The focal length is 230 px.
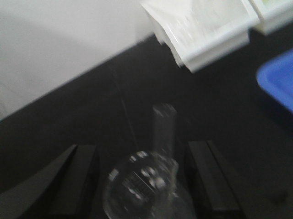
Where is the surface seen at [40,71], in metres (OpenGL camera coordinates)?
(-0.299, 0.086, -0.664)

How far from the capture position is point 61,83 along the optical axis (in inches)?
27.59

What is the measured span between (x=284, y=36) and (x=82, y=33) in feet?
1.592

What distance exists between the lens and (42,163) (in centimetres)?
51.3

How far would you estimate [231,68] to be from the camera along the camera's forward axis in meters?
0.444

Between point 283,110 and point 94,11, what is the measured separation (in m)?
0.500

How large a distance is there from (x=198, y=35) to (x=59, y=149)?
1.406ft

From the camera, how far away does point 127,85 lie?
576mm

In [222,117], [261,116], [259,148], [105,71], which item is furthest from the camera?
[105,71]

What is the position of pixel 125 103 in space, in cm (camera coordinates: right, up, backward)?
(-4.0, -0.8, -52.6)

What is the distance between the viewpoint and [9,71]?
0.643 metres

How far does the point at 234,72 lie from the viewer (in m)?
0.434

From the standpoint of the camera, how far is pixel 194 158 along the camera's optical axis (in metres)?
0.098

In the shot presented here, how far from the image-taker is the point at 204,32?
0.549m

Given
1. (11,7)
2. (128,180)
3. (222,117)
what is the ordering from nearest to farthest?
(128,180) → (222,117) → (11,7)

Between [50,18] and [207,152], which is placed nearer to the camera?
[207,152]

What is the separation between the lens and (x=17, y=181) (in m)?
0.508

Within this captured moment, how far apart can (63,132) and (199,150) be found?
513 mm

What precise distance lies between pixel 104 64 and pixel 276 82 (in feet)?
1.582

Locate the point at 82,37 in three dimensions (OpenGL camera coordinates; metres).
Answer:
(-0.169, 0.178, -0.637)

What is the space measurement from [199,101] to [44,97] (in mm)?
514

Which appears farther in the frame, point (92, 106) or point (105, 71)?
point (105, 71)

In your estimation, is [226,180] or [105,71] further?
[105,71]
